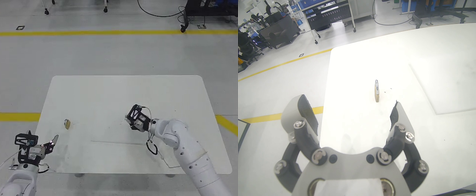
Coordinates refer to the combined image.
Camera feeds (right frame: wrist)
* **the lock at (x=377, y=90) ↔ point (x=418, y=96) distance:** 0.12 m
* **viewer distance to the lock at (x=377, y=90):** 0.23 m
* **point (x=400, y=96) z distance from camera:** 0.26 m
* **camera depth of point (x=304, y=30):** 3.55 m
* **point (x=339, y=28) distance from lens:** 2.80 m
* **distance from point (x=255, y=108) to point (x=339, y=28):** 3.09 m
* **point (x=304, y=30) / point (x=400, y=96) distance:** 4.86 m
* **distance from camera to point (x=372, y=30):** 2.18 m
